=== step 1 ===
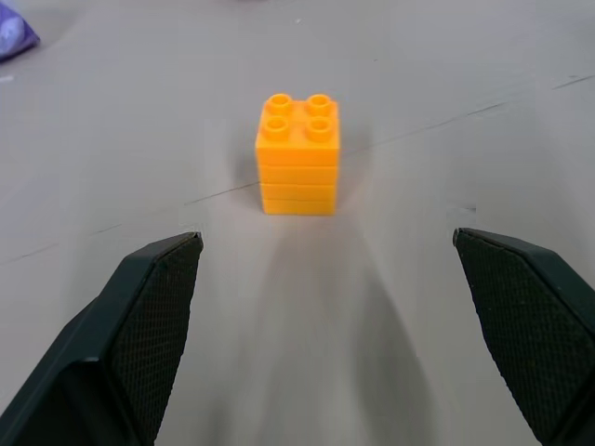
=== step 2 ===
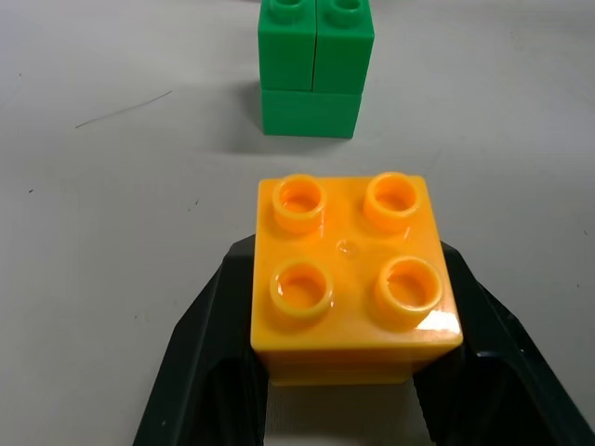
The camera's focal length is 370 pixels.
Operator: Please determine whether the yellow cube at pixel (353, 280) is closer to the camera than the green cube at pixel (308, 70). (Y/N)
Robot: Y
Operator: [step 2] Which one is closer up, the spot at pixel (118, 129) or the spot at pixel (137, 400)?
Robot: spot at pixel (137, 400)
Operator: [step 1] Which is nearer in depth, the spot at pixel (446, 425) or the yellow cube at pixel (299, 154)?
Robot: spot at pixel (446, 425)
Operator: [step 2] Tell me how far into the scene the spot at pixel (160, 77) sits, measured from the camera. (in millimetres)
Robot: 142
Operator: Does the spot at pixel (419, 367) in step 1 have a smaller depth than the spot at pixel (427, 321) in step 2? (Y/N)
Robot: N
